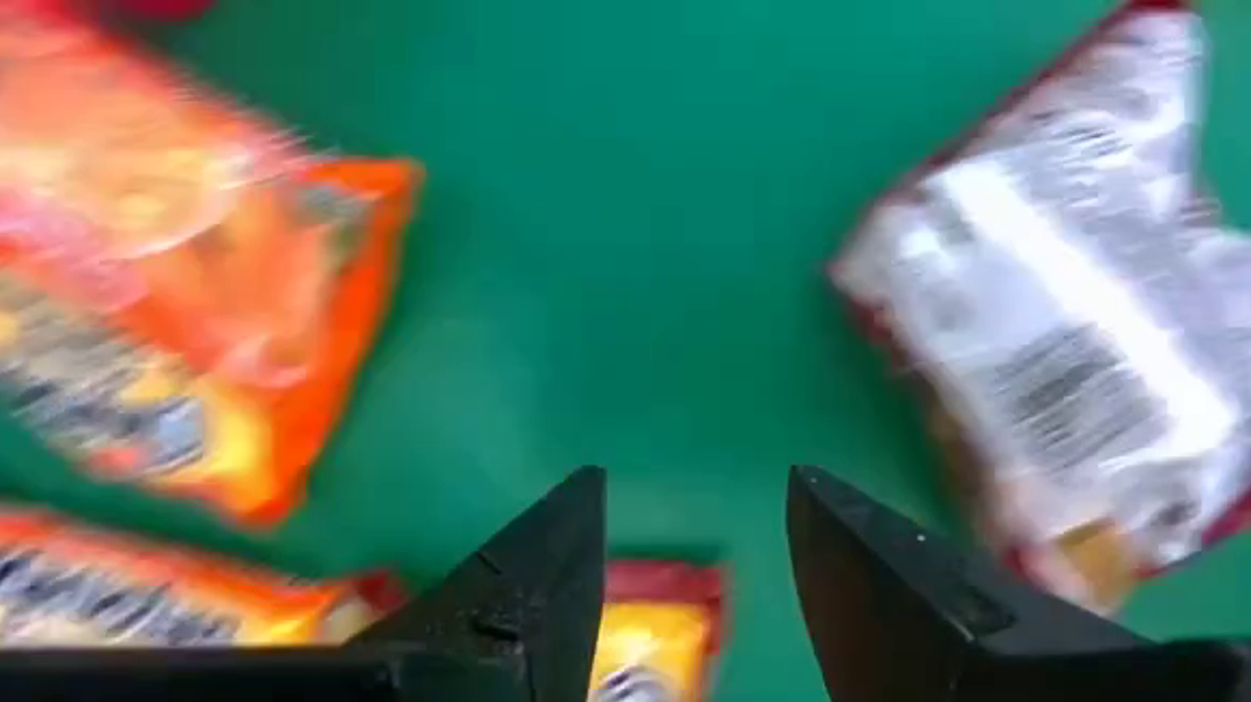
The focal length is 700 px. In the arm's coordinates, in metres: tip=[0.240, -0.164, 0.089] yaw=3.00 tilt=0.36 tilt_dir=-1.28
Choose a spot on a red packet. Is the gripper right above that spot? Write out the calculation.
Red packet: pixel (1081, 343)
Spot straight below the gripper: (734, 437)
Gap right in the picture ≈ 0.070 m
Gap up in the picture ≈ 0.025 m
Picture right, in the arm's axes = (cos(yaw), sin(yaw)) = (cos(3.00), sin(3.00)) = (-0.990, 0.141)
Picture up, in the arm's axes = (-sin(yaw), cos(yaw)) = (-0.141, -0.990)
Move = gap right * picture right + gap up * picture up = 0.070 * (-0.990, 0.141) + 0.025 * (-0.141, -0.990) = (-0.073, -0.015) m
New position = tip + move = (0.240, -0.164) + (-0.073, -0.015) = (0.167, -0.179) m
Distance to move = sqrt((-0.073)^2 + (-0.015)^2) = 0.075 m
Lined up (within 0.02 m)? 0.075 >= 0.02, so no
